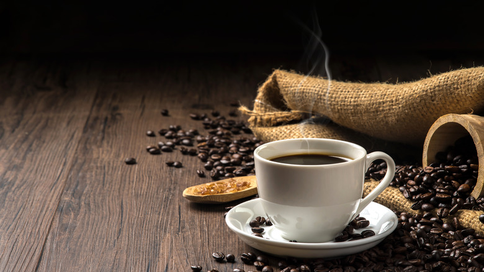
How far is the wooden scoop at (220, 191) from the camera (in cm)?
149.9
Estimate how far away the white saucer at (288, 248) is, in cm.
137.4
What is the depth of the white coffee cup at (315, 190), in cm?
136.7
